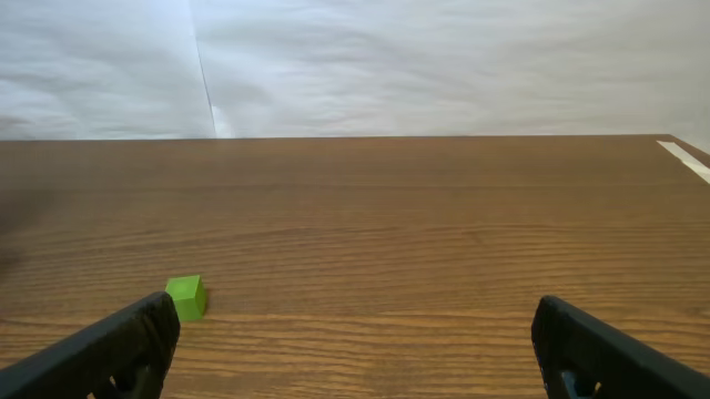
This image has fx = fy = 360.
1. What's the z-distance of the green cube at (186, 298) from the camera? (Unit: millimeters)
Roughly 292 mm.
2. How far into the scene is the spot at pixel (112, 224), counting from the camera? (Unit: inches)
Roughly 16.5 in.
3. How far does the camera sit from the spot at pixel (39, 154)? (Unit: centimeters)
Roughly 57.4 cm.
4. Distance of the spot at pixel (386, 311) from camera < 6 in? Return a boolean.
False
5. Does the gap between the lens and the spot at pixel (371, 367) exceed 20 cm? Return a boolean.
True
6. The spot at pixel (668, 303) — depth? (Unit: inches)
Roughly 12.5 in.
